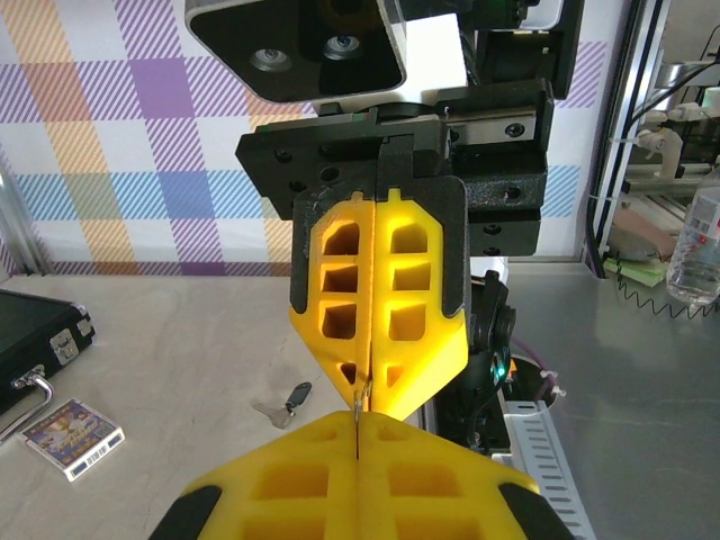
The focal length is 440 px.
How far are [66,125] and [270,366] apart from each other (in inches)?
21.72

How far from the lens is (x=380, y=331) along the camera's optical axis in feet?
0.390

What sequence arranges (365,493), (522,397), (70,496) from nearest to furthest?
(365,493)
(70,496)
(522,397)

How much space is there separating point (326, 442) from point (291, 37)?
85mm

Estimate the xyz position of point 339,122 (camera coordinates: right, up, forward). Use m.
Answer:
(-0.005, 0.050, 0.147)

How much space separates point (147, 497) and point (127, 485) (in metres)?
0.028

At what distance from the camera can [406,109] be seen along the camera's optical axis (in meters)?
0.147

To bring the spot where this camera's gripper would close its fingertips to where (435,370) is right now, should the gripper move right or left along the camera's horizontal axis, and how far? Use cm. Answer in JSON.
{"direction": "right", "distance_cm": 2.1}

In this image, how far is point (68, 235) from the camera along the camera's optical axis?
2.746ft

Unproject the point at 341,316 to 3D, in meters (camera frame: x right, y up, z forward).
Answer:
(-0.003, -0.013, 0.126)

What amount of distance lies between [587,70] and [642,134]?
526 millimetres

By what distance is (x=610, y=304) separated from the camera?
637mm

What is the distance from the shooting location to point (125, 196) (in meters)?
0.788

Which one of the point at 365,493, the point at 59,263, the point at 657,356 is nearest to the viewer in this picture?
the point at 365,493

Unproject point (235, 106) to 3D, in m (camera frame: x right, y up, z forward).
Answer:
(-0.187, 0.261, 0.697)

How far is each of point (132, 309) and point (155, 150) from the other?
27.2cm

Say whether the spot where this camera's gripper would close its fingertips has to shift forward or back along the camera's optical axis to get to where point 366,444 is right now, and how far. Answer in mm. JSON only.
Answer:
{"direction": "back", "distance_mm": 17}

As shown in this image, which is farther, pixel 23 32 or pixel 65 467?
pixel 23 32

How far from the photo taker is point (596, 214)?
0.696m

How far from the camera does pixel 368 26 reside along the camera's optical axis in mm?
95

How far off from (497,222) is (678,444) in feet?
1.389

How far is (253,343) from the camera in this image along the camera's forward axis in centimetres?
59.7

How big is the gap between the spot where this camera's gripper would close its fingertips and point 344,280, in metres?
0.048

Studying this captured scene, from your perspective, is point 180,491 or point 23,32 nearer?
point 180,491

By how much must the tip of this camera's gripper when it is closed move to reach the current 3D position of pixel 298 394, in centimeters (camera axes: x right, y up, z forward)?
(-6.4, -10.5, 41.2)

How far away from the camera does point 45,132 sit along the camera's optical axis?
0.740m

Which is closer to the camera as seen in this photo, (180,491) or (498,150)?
(498,150)
